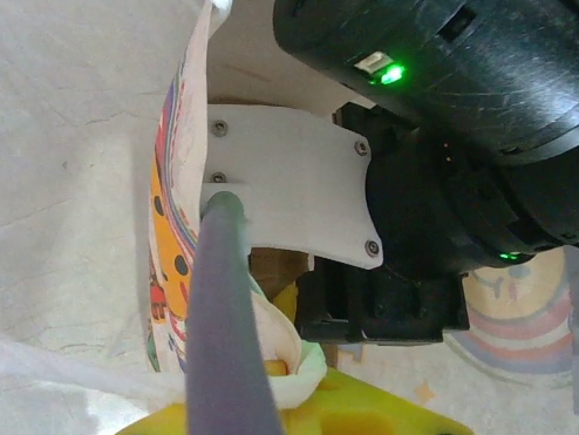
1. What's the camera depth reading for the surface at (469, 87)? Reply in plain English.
Estimated at 8.4 cm.
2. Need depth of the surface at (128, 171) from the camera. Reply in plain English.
About 31.8 cm.
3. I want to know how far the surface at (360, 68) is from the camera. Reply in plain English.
Depth: 8.5 cm.
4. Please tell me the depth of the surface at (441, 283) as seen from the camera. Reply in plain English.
Estimated at 18.6 cm.
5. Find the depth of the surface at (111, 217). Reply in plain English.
It's roughly 31.1 cm from the lens.
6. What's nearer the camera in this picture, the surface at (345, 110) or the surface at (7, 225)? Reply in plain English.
I'd say the surface at (345, 110).
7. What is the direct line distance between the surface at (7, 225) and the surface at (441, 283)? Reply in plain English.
It's about 25.8 cm.
